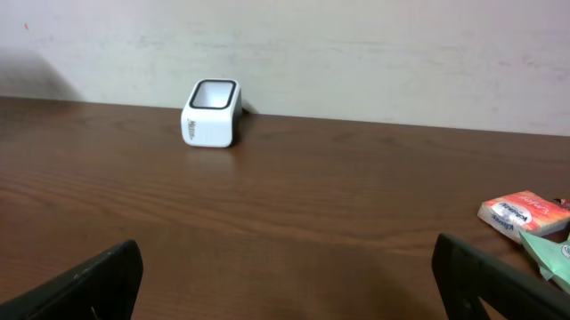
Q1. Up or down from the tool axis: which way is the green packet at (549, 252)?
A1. down

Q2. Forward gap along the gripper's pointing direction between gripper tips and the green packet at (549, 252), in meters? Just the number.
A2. 0.158

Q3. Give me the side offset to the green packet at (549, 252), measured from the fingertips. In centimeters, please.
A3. right 27.3

